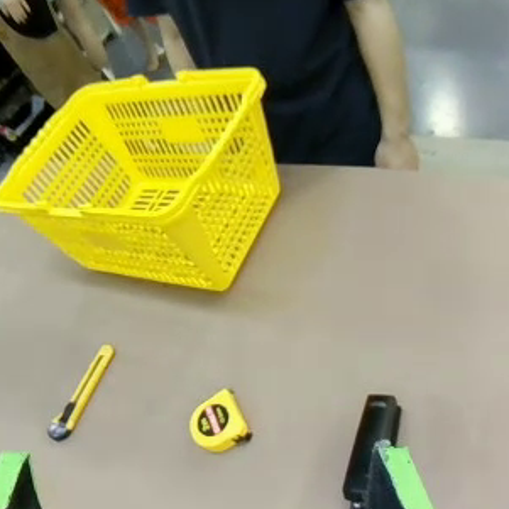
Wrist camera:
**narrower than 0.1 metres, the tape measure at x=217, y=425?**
yes

